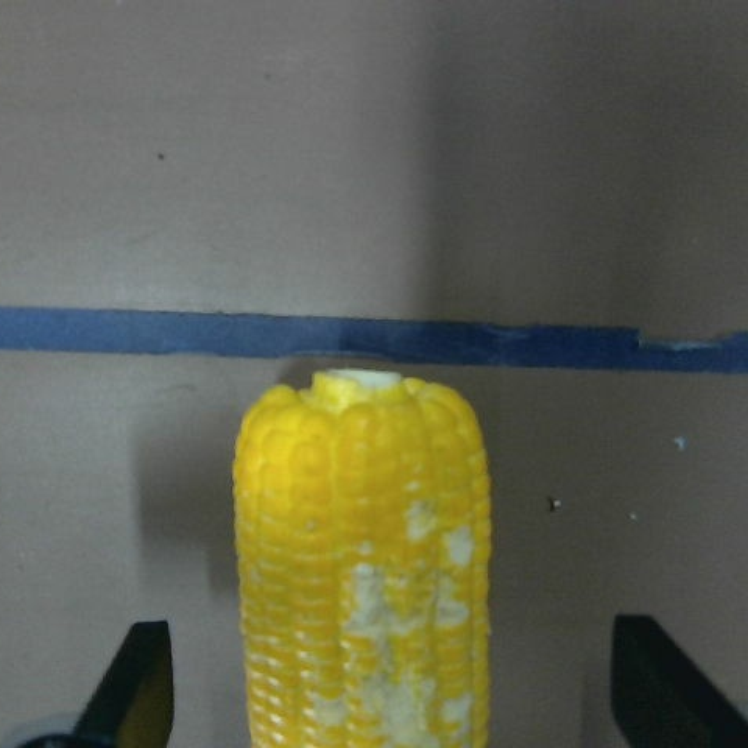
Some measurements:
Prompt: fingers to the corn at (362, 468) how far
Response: 5.4 centimetres

